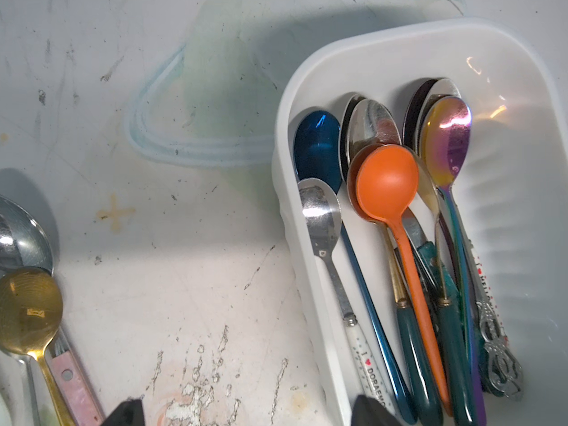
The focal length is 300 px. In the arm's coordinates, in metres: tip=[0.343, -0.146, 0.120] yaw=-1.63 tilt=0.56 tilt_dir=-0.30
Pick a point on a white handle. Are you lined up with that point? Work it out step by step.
White handle: at (370, 375)
Going straight down, the gripper lands at: (225, 321)
Error right in the picture ~ 0.099 m
Error up in the picture ~ -0.036 m
Picture right, in the arm's axes = (cos(yaw), sin(yaw)) = (cos(-1.63), sin(-1.63)) = (-0.059, -0.998)
Picture up, in the arm's axes = (-sin(yaw), cos(yaw)) = (0.998, -0.059)
Move = error right * picture right + error up * picture up = 0.099 * (-0.059, -0.998) + (-0.036) * (0.998, -0.059) = (-0.042, -0.097) m
Goal = tip + move = (0.343, -0.146) + (-0.042, -0.097) = (0.301, -0.243) m
Length of the move = sqrt((-0.042)**2 + (-0.097)**2) = 0.106 m
Lined up (within 0.02 m)? 0.106 >= 0.02, so no
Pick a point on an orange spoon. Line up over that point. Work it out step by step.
Orange spoon: at (388, 176)
Going straight down, the gripper lands at: (225, 321)
Error right in the picture ~ 0.102 m
Error up in the picture ~ 0.088 m
Picture right, in the arm's axes = (cos(yaw), sin(yaw)) = (cos(-1.63), sin(-1.63)) = (-0.059, -0.998)
Picture up, in the arm's axes = (-sin(yaw), cos(yaw)) = (0.998, -0.059)
Move = error right * picture right + error up * picture up = 0.102 * (-0.059, -0.998) + 0.088 * (0.998, -0.059) = (0.082, -0.107) m
Goal = tip + move = (0.343, -0.146) + (0.082, -0.107) = (0.425, -0.253) m
Length of the move = sqrt(0.082**2 + (-0.107)**2) = 0.135 m
Already lined up (within 0.02 m)? 0.135 >= 0.02, so no
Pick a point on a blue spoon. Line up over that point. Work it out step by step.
Blue spoon: at (316, 140)
Going straight down, the gripper lands at: (225, 321)
Error right in the picture ~ 0.055 m
Error up in the picture ~ 0.109 m
Picture right, in the arm's axes = (cos(yaw), sin(yaw)) = (cos(-1.63), sin(-1.63)) = (-0.059, -0.998)
Picture up, in the arm's axes = (-sin(yaw), cos(yaw)) = (0.998, -0.059)
Move = error right * picture right + error up * picture up = 0.055 * (-0.059, -0.998) + 0.109 * (0.998, -0.059) = (0.106, -0.061) m
Goal = tip + move = (0.343, -0.146) + (0.106, -0.061) = (0.449, -0.207) m
Length of the move = sqrt(0.106**2 + (-0.061)**2) = 0.122 m
Already lined up (within 0.02 m)? 0.122 >= 0.02, so no
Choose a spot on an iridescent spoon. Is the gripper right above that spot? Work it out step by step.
Iridescent spoon: at (445, 131)
Going straight down, the gripper lands at: (225, 321)
Error right in the picture ~ 0.143 m
Error up in the picture ~ 0.118 m
Picture right, in the arm's axes = (cos(yaw), sin(yaw)) = (cos(-1.63), sin(-1.63)) = (-0.059, -0.998)
Picture up, in the arm's axes = (-sin(yaw), cos(yaw)) = (0.998, -0.059)
Move = error right * picture right + error up * picture up = 0.143 * (-0.059, -0.998) + 0.118 * (0.998, -0.059) = (0.109, -0.150) m
Goal = tip + move = (0.343, -0.146) + (0.109, -0.150) = (0.452, -0.296) m
Length of the move = sqrt(0.109**2 + (-0.150)**2) = 0.185 m
Lined up (within 0.02 m)? 0.185 >= 0.02, so no
